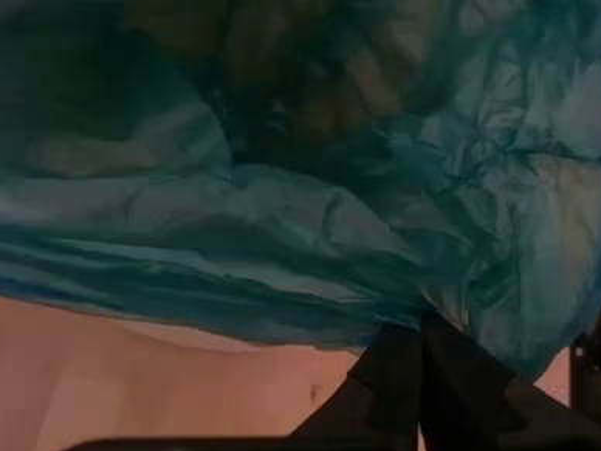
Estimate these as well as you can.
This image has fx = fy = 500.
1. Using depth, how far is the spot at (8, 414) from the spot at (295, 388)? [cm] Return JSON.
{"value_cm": 19.1}
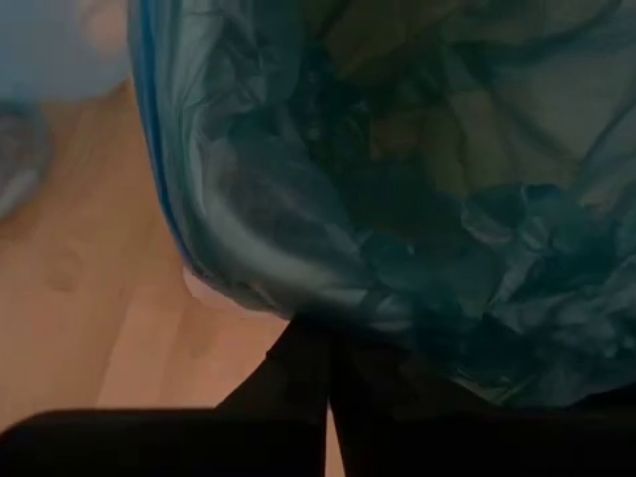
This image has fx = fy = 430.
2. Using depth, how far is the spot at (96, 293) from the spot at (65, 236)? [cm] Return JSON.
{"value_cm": 5.2}
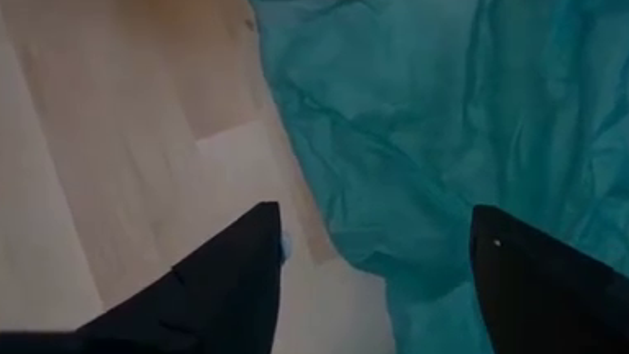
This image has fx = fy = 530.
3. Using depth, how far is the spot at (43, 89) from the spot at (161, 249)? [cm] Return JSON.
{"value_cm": 11.9}
